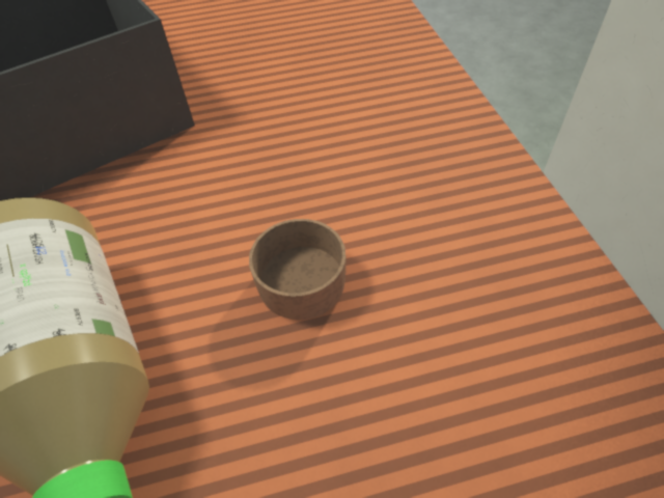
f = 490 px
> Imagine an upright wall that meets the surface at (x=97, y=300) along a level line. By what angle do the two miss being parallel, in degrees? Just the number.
31
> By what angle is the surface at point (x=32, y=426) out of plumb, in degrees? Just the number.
54
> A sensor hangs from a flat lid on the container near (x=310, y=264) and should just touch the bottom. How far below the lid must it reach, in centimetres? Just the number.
2.1
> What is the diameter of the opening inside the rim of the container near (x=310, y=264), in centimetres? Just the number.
4.5
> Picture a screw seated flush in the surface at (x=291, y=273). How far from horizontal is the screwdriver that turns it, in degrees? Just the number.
90
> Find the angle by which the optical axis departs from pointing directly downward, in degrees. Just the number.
38
